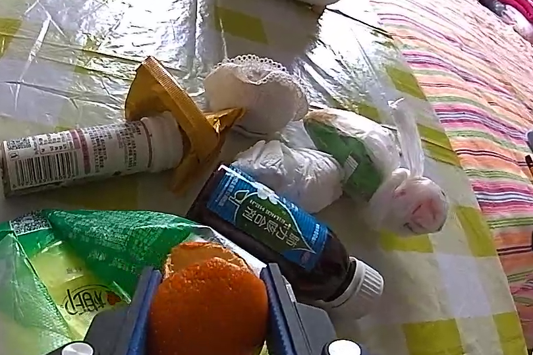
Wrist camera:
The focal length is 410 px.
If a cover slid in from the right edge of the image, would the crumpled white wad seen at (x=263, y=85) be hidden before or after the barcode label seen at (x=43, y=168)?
before
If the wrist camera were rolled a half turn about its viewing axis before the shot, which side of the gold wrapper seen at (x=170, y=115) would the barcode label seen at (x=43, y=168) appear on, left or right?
right
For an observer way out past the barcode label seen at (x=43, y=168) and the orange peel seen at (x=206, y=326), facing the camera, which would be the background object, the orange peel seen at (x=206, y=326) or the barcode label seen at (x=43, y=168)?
the orange peel
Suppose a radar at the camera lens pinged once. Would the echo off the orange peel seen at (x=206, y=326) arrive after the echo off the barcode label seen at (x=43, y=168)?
no
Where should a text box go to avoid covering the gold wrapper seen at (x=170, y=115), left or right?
right
